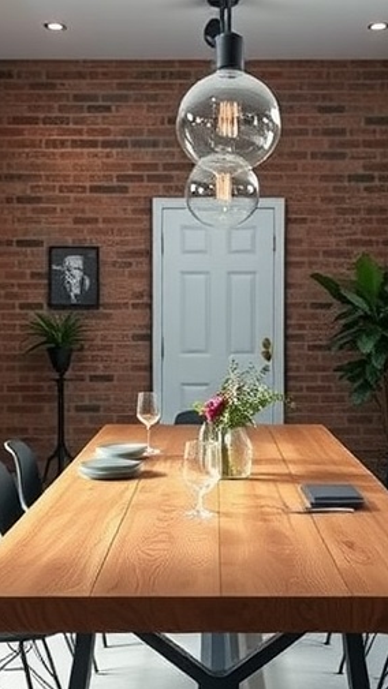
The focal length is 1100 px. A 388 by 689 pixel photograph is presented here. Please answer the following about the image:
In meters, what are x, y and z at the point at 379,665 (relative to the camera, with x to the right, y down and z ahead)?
(0.70, 1.22, 4.12)

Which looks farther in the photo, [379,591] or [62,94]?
[62,94]

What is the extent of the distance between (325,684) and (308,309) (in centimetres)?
479

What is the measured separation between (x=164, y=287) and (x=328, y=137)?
5.51 ft

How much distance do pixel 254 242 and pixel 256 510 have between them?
5.49 m

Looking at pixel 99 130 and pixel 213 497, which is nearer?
pixel 213 497

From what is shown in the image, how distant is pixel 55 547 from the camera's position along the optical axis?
8.26 feet

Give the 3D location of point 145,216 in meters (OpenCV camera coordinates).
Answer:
(-0.37, -0.97, 8.35)

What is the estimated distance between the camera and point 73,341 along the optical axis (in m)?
8.26

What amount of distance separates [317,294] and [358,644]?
225 inches

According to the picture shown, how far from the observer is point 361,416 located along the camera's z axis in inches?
330

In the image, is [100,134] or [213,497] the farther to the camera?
[100,134]

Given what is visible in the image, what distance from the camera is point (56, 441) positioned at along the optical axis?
8453 mm

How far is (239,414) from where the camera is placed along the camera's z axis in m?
3.59

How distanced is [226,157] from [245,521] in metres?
1.35

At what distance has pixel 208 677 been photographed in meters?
2.74

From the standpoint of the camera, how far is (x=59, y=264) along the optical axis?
27.5ft

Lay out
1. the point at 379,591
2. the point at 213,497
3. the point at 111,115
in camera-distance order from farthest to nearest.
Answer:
1. the point at 111,115
2. the point at 213,497
3. the point at 379,591

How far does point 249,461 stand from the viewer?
3.59 m

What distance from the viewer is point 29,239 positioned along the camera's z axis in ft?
27.6

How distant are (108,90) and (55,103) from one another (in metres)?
0.41

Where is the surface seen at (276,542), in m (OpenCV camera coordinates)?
(0.19, 0.47, 2.56)

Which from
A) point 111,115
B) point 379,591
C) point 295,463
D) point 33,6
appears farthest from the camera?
point 111,115
